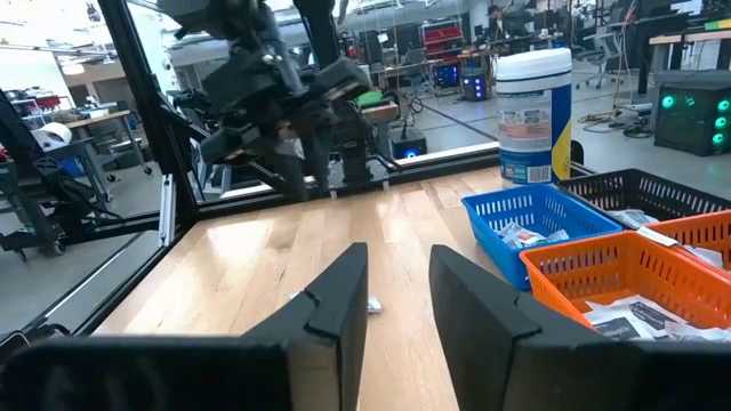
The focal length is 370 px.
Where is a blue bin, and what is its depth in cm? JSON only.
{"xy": [533, 206], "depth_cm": 50.4}
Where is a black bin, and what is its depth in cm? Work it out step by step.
Location: (625, 188)
Endpoints: (641, 209), (648, 173)
Apparent size = √((648 - 641)² + (209 - 173)²) = 37 px
Physical size ≈ 4.8 cm
Distance = focal length · physical size / apparent size = 370 · 4.8 / 37 = 48.0 cm
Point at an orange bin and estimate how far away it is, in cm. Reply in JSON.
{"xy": [602, 268], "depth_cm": 36.3}
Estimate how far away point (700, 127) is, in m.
2.460
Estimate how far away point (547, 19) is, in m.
4.011
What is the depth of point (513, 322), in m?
0.062
